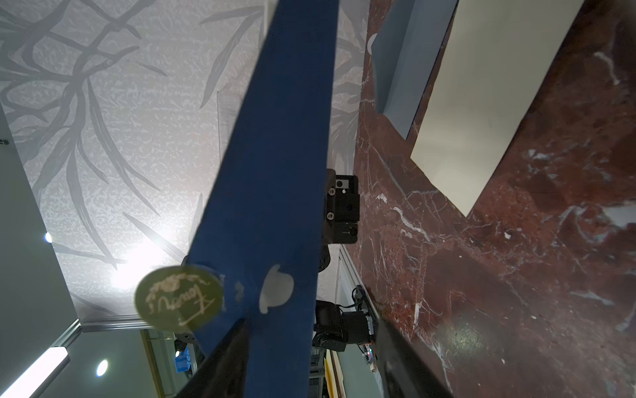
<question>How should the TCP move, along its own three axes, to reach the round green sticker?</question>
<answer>Left: 0.047 meters; up: 0.018 meters; back: 0.003 meters.</answer>
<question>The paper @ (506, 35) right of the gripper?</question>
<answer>Yes.</answer>
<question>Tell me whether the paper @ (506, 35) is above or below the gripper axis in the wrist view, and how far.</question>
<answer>Up: 0.124 meters.</answer>
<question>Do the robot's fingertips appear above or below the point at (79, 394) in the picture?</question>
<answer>Above.</answer>
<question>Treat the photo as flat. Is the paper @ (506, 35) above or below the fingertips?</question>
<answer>Above.</answer>
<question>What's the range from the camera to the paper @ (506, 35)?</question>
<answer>0.211 meters.</answer>
